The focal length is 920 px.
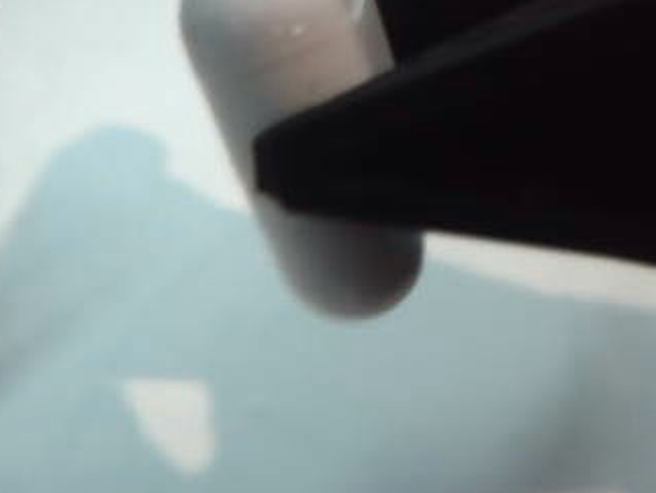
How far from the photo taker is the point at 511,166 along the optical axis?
0.335 ft

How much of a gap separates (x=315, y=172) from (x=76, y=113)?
19.2 cm

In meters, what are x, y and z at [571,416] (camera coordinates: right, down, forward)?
(0.072, 0.050, 0.284)

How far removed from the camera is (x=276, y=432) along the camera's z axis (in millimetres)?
247

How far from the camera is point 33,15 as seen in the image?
0.296 metres

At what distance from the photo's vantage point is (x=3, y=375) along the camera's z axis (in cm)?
22.8

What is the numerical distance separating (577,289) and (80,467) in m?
0.172

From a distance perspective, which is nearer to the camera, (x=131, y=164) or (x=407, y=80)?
(x=407, y=80)

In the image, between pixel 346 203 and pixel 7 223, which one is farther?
pixel 7 223

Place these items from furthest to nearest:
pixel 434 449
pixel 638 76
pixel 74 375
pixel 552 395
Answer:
pixel 552 395, pixel 434 449, pixel 74 375, pixel 638 76

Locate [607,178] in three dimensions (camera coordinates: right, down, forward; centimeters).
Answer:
(3.0, -0.7, 10.0)

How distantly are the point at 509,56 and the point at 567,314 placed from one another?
0.220 meters

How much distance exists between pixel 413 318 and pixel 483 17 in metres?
0.148

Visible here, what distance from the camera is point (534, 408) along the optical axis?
280 millimetres

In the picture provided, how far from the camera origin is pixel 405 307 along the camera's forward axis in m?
0.284

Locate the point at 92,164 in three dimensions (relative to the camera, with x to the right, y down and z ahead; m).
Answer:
(-0.070, -0.024, 0.272)

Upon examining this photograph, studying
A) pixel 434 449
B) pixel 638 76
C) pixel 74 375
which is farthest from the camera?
pixel 434 449

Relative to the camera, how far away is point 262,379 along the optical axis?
0.254m

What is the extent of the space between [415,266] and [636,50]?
0.041 m

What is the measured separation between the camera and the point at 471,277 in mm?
300

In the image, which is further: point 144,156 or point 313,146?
point 144,156

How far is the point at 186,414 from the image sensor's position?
0.789 ft
